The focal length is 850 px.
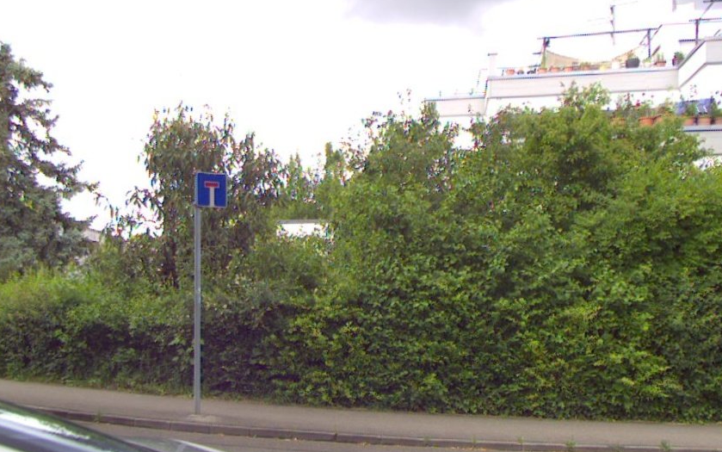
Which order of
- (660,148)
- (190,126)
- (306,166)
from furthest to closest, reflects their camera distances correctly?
(306,166)
(190,126)
(660,148)

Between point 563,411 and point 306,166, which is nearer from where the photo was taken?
point 563,411

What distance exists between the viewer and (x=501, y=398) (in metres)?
11.4

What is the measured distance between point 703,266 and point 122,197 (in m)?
9.70

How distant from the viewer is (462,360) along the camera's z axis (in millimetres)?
11556

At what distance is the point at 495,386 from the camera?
11.5m

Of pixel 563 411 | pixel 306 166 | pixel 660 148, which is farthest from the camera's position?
pixel 306 166

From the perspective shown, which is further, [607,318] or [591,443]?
[607,318]

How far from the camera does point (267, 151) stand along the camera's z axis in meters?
14.9

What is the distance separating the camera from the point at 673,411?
38.4 ft

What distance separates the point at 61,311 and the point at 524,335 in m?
7.34

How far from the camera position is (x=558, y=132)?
1261 centimetres

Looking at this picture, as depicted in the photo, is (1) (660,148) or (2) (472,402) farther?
(1) (660,148)

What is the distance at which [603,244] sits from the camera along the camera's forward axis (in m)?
12.0

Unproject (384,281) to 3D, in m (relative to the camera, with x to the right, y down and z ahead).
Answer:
(0.29, 0.72, 11.60)

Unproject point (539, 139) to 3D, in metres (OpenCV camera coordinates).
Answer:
(2.66, -1.25, 13.59)

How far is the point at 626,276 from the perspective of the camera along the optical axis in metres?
11.9

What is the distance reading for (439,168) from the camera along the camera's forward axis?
40.4 ft

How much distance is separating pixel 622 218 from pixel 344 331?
157 inches

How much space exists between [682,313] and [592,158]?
2.44 meters

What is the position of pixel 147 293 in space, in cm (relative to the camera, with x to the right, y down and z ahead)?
(-374, 111, 1445)

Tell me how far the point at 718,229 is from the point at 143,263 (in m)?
8.97

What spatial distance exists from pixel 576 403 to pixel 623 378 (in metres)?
0.70
